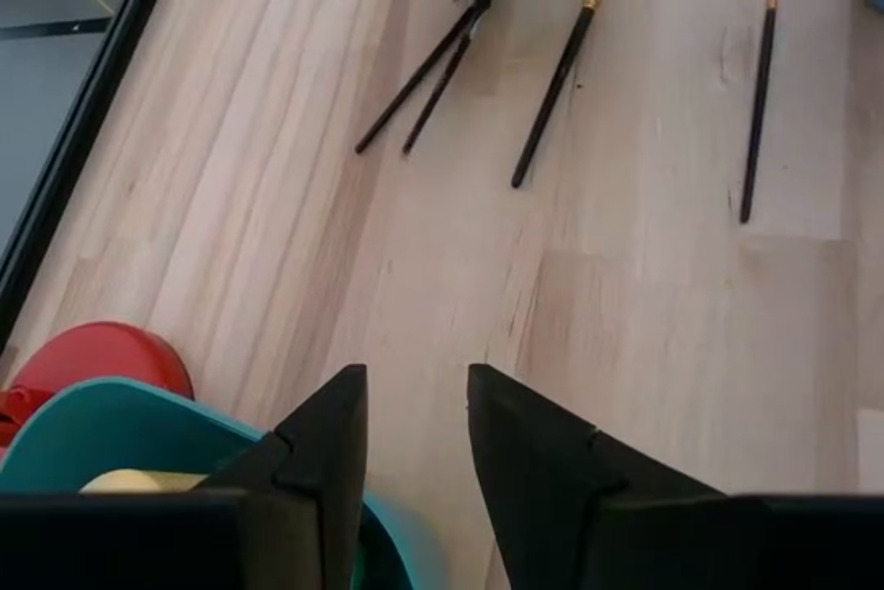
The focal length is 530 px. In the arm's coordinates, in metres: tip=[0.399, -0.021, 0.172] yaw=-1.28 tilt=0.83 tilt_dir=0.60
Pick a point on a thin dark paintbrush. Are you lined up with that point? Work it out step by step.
Thin dark paintbrush: pixel (575, 41)
Spot straight below the gripper: (504, 481)
Offset right in the image ≈ 0.071 m
Offset up in the image ≈ 0.256 m
Image right, in the arm's axes = (cos(yaw), sin(yaw)) = (cos(-1.28), sin(-1.28)) = (0.287, -0.958)
Image up, in the arm's axes = (-sin(yaw), cos(yaw)) = (0.958, 0.287)
Move = offset right × image right + offset up × image up = 0.071 × (0.287, -0.958) + 0.256 × (0.958, 0.287) = (0.266, 0.005) m
Goal = tip + move = (0.399, -0.021) + (0.266, 0.005) = (0.665, -0.016) m
Distance to move = √(0.266² + 0.005²) = 0.266 m
Lined up (within 0.02 m)? 0.266 ≥ 0.02, so no
